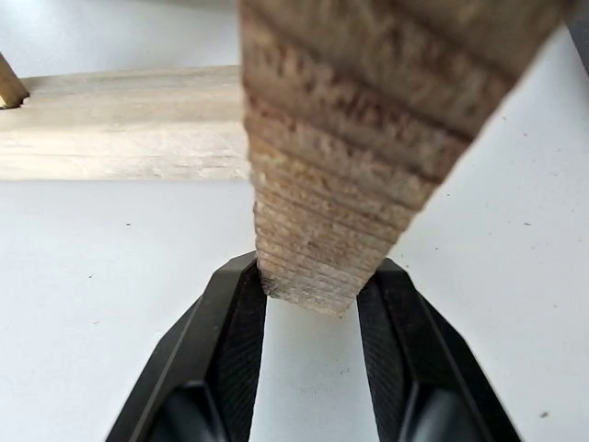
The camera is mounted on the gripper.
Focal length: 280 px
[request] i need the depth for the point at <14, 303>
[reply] 10.9 centimeters
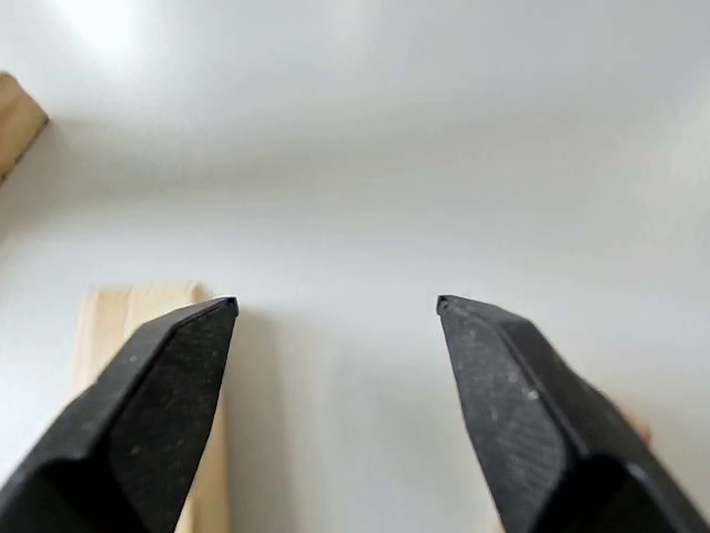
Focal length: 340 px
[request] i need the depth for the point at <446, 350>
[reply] 9.9 centimeters
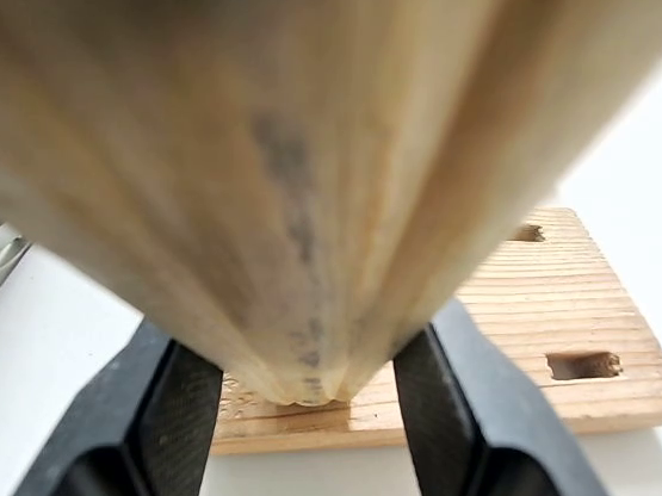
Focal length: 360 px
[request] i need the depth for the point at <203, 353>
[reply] 7.1 centimeters
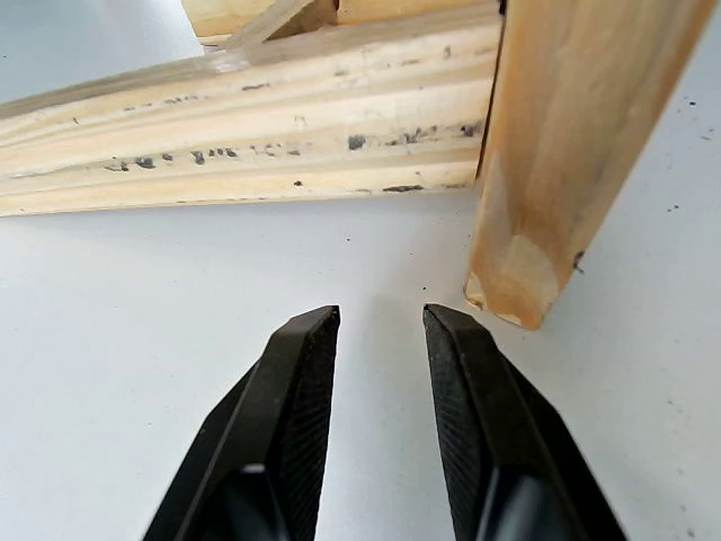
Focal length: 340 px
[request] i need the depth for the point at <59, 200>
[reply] 15.3 centimeters
